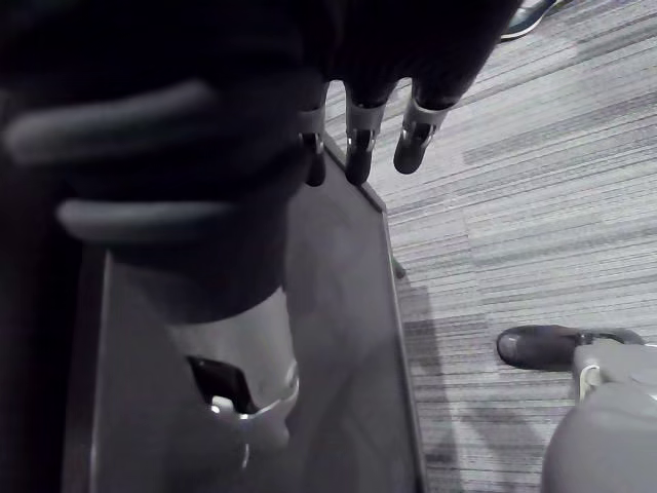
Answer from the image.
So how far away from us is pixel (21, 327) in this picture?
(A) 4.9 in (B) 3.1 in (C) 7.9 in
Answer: (B)
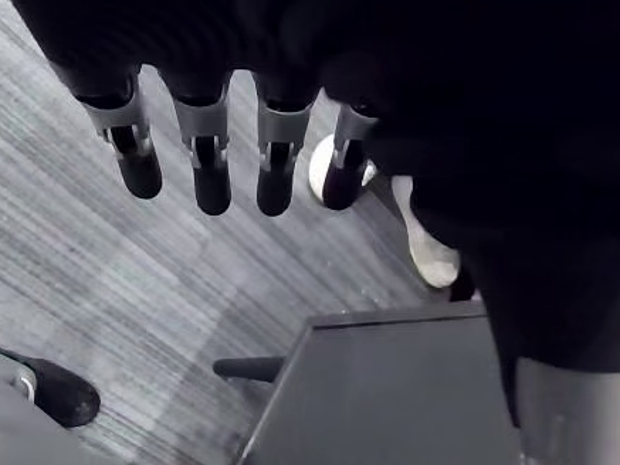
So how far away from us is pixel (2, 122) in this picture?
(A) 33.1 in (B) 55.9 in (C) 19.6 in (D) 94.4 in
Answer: (C)
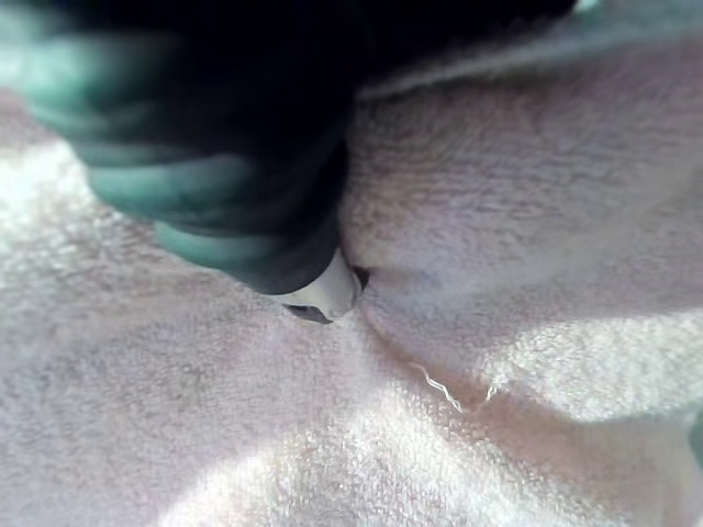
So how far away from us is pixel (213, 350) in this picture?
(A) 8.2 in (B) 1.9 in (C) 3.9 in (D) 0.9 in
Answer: (C)
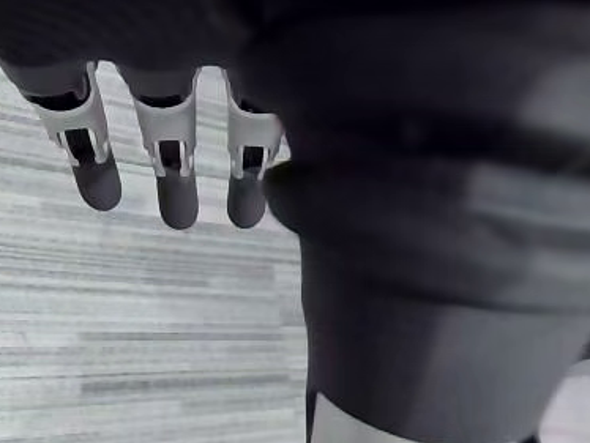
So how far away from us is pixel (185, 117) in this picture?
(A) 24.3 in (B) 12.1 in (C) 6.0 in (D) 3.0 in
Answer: (C)
